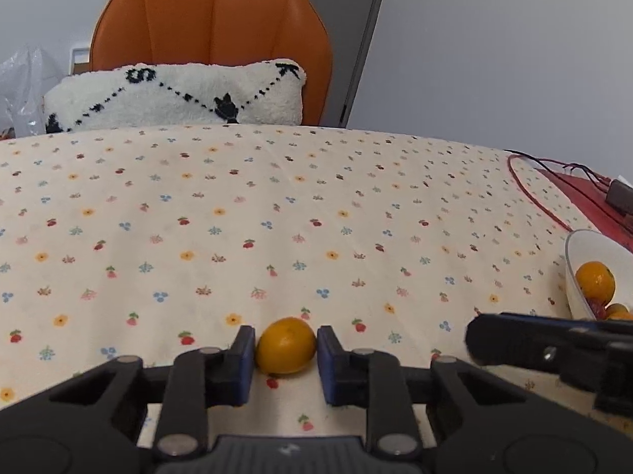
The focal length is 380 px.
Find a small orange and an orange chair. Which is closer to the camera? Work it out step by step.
Small orange: pixel (285, 346), depth ≈ 15.1 cm
Orange chair: pixel (212, 46), depth ≈ 66.9 cm
Comparison: 15.1 < 66.9
Closer: small orange
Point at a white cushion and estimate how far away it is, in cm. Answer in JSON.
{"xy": [177, 96], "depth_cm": 55.9}
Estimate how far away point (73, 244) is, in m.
0.193
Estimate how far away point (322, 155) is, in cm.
33.4
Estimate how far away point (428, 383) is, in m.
0.096
